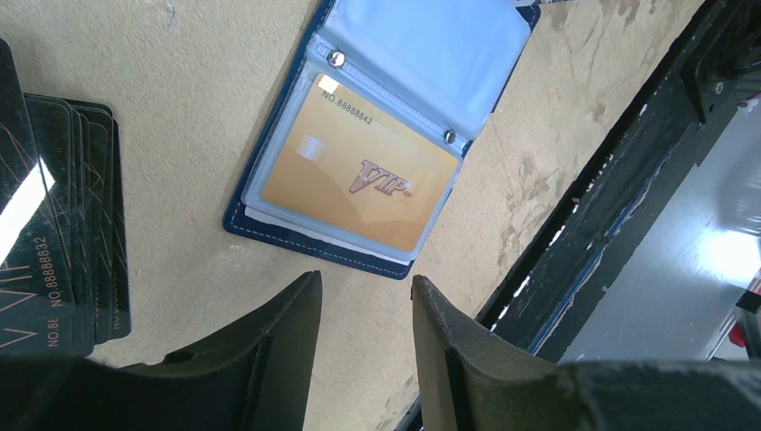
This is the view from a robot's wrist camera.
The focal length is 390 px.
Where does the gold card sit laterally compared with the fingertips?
Left 0.003 m
